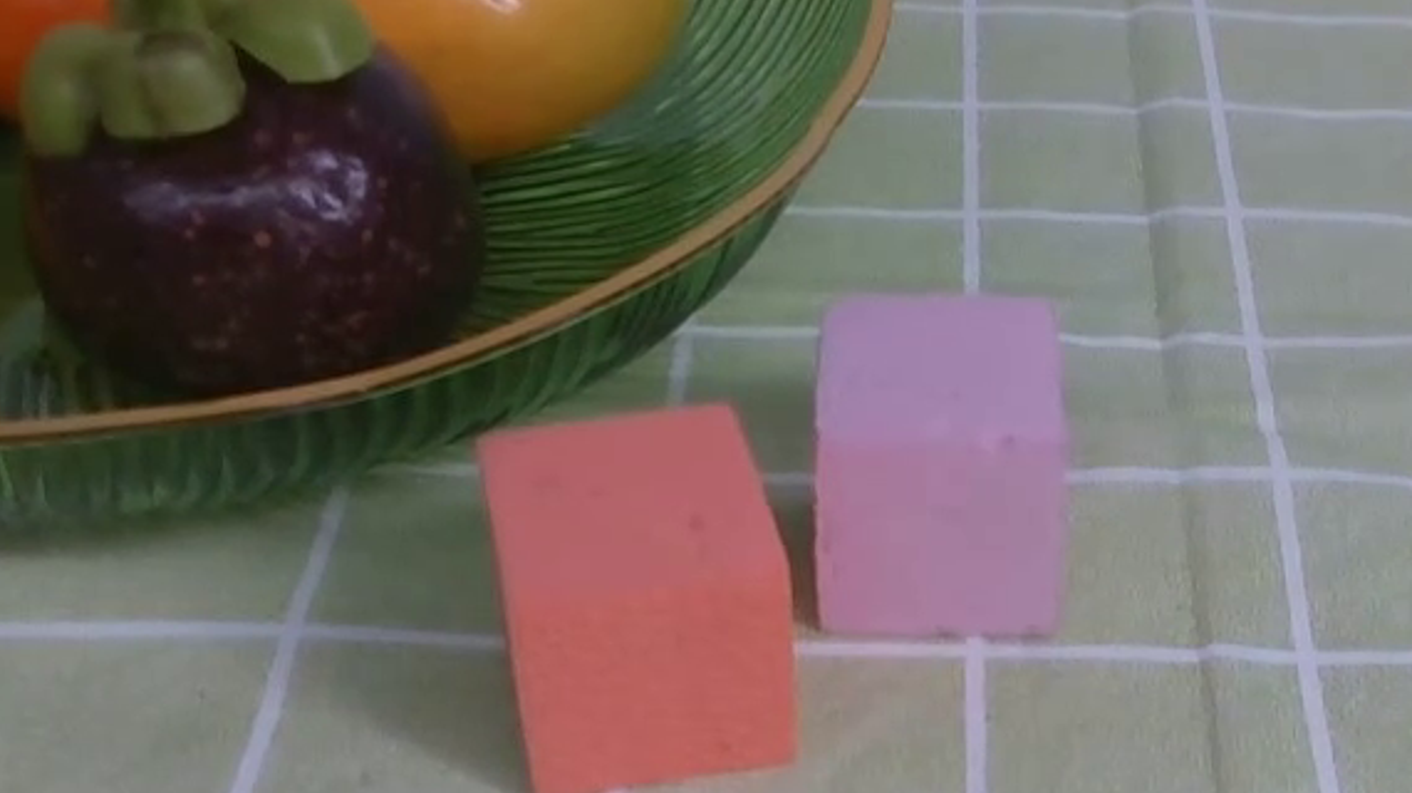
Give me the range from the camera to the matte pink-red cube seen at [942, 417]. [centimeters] roughly 29.8 cm
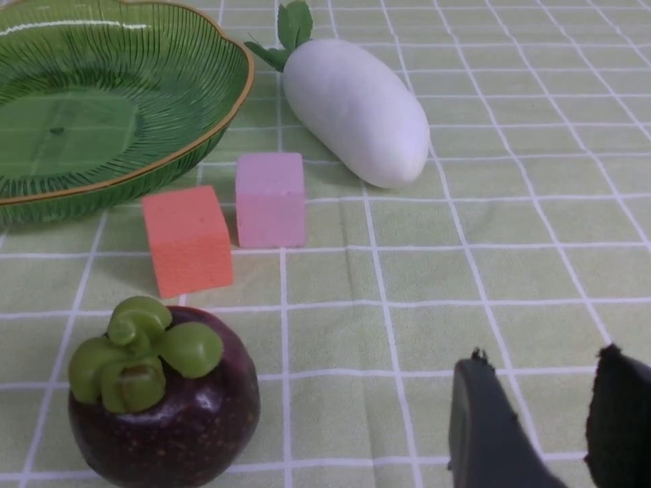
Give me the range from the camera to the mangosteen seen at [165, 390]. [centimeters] roughly 19.2 cm
